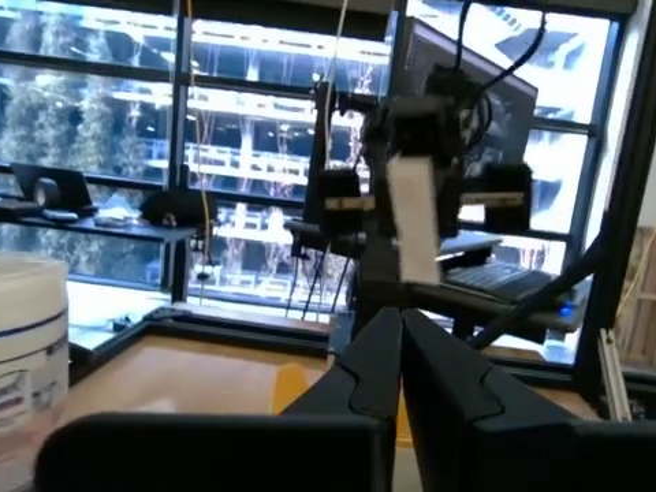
Question: How far off is the spot at 509,427 from whoever took this picture?
Answer: ~0.2 ft.

Question: How far off is the spot at 12,156 from whoever took this picture?
Answer: ~11.5 ft.

Question: How far off is the spot at 75,178 from whoever took this picture?
Answer: ~7.8 ft.

Question: How far off is the spot at 623,416 from whoever took this picture?
Answer: ~2.0 ft.

Question: How far off is the spot at 29,197 from whoever took this picture?
Answer: ~7.7 ft.

Question: How far off is the spot at 222,51 from whoever took this picture?
Answer: ~10.7 ft.

Question: More than 30 ft between the camera and the spot at 239,243?
Answer: No.

